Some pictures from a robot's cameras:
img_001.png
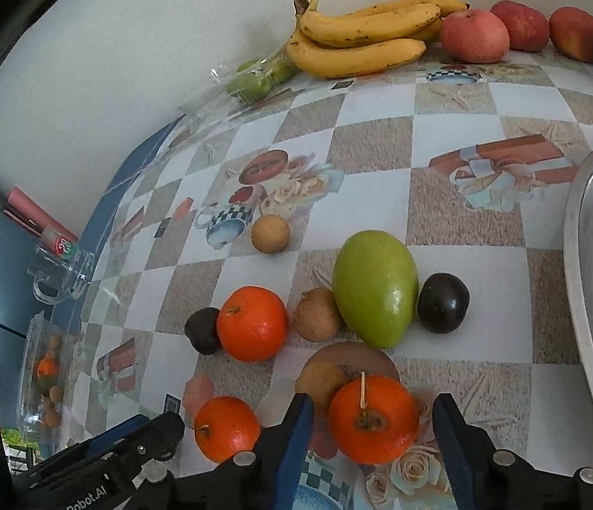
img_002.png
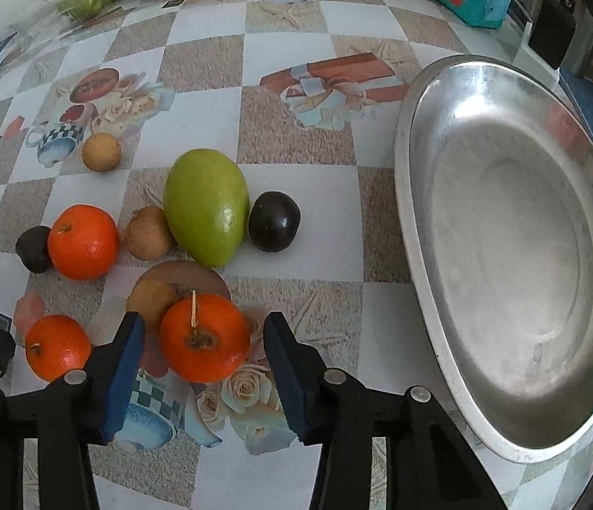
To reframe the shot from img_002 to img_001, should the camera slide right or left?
Left.
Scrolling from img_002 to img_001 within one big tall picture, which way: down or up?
Up.
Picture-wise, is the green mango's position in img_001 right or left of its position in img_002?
Right.
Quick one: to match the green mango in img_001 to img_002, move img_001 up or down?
Up.
